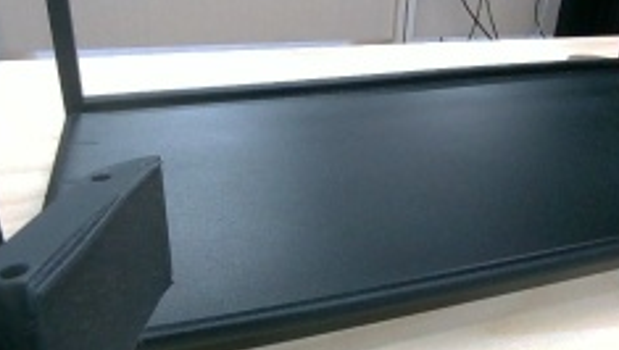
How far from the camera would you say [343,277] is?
0.177m

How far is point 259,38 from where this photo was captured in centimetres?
147.5

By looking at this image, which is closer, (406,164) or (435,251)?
(435,251)

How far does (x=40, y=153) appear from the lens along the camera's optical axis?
0.282 m

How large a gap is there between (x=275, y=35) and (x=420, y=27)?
40.3 centimetres

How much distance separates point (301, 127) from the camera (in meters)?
0.269

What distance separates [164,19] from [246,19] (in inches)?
7.78

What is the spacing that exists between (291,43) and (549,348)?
139.8cm

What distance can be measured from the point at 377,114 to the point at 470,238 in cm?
10.8

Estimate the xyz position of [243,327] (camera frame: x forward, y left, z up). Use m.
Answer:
(0.158, 0.017, -0.041)

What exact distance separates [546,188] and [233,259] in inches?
4.99

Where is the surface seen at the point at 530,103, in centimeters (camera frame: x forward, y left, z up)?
(30.3, -12.1, 3.9)

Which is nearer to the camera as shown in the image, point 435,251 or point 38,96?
point 435,251

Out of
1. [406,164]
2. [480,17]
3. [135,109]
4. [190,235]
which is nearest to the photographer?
[190,235]

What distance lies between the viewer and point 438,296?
170mm

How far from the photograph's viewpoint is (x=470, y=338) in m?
0.169

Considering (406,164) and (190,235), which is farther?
(406,164)

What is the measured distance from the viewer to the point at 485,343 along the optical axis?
0.167 metres

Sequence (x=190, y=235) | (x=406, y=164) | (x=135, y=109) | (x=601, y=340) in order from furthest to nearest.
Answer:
(x=135, y=109) → (x=406, y=164) → (x=190, y=235) → (x=601, y=340)

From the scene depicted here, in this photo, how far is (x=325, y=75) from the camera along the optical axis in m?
0.388

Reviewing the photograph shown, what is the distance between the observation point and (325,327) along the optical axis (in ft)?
0.550

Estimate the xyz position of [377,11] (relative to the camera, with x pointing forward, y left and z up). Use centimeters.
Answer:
(150.3, -18.5, 43.9)

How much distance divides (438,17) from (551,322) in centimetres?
147.9
